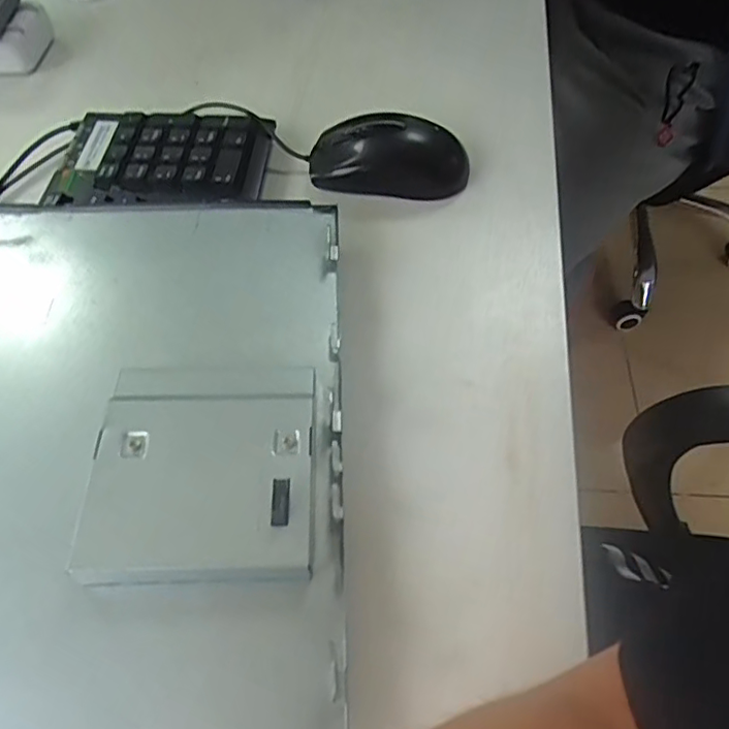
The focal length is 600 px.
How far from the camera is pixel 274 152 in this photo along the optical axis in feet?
1.355

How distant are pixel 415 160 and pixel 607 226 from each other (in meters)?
0.724

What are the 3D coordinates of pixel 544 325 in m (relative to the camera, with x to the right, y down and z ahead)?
(0.099, -0.021, 0.329)

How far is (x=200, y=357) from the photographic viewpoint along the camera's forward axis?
0.294 metres

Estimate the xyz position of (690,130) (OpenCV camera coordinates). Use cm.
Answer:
(46.7, -33.5, 85.7)

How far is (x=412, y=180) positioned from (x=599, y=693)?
30.7cm

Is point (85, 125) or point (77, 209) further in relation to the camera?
point (85, 125)

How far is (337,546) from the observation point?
249 mm

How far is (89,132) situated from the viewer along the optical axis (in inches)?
16.24

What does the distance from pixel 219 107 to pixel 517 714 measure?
400 millimetres

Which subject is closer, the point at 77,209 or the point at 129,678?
the point at 129,678

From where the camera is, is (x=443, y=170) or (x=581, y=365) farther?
(x=581, y=365)

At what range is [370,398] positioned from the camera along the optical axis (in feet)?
1.025

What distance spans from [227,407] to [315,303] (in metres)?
0.083

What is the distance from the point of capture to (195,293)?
1.057 ft

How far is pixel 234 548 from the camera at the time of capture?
233 millimetres

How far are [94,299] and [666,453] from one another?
0.485 metres

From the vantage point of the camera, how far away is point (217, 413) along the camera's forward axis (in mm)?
267

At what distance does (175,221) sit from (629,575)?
0.470 metres

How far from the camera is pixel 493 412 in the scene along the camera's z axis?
1.003 feet

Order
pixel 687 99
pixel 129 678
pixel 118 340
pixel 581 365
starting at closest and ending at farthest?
pixel 129 678
pixel 118 340
pixel 687 99
pixel 581 365

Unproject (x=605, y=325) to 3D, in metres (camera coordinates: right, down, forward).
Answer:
(0.489, -0.079, 1.213)

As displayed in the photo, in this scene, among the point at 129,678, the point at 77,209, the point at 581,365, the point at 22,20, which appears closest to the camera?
the point at 129,678
